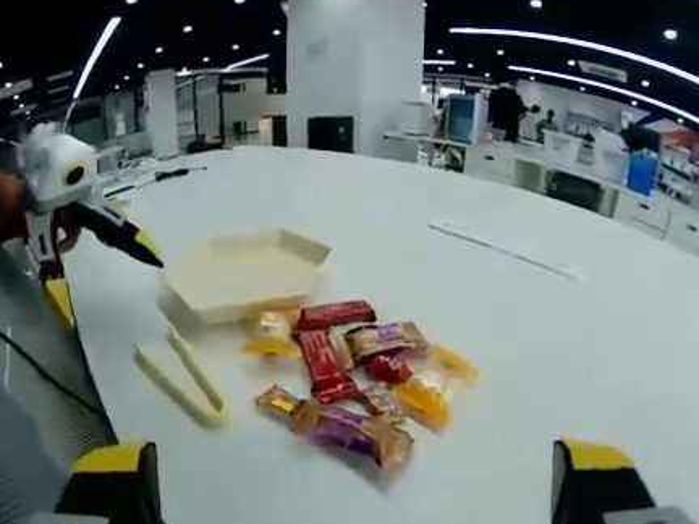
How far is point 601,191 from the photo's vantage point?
7.901 feet

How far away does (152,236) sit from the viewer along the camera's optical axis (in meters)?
0.58

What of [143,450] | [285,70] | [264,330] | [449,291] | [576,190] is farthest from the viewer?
[285,70]

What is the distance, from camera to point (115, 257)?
0.50 meters

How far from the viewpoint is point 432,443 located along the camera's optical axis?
0.21 m

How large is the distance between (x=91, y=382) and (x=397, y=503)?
0.31 metres

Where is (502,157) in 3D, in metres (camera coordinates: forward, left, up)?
(2.205, -1.091, 0.777)

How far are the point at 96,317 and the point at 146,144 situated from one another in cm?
621.4

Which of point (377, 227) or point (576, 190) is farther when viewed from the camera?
point (576, 190)

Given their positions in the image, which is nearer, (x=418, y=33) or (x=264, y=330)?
(x=264, y=330)

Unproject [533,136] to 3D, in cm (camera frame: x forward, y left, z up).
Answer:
(481.2, -301.6, 216.9)

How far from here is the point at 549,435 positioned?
210 mm

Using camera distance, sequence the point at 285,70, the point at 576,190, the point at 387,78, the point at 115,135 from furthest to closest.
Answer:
1. the point at 115,135
2. the point at 285,70
3. the point at 387,78
4. the point at 576,190

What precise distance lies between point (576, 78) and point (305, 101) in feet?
17.60

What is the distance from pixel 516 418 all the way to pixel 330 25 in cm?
349.5

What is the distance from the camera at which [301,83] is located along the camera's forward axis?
3.14 m

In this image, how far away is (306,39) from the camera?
115.46 inches

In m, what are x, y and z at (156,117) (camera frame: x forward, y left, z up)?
(5.102, 3.503, 2.738)

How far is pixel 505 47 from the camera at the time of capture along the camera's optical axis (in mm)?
4923

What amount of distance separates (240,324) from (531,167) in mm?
2793

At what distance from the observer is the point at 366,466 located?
7.84 inches

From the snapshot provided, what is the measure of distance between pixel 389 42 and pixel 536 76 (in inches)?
177.80

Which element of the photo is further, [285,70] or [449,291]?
[285,70]
